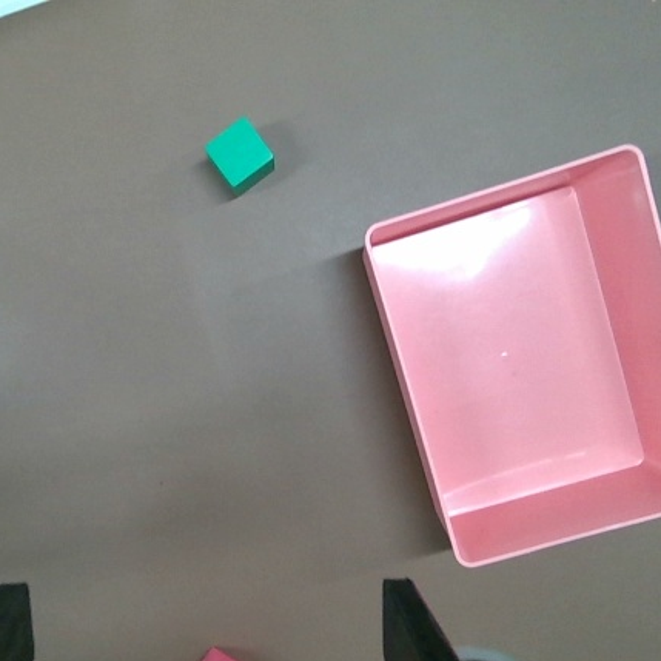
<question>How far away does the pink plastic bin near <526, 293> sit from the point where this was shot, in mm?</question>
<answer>604</answer>
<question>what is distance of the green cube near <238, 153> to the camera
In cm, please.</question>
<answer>57.0</answer>
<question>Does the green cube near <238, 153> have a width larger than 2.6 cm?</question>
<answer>yes</answer>
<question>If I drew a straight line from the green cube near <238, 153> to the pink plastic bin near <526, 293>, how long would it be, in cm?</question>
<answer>32.2</answer>
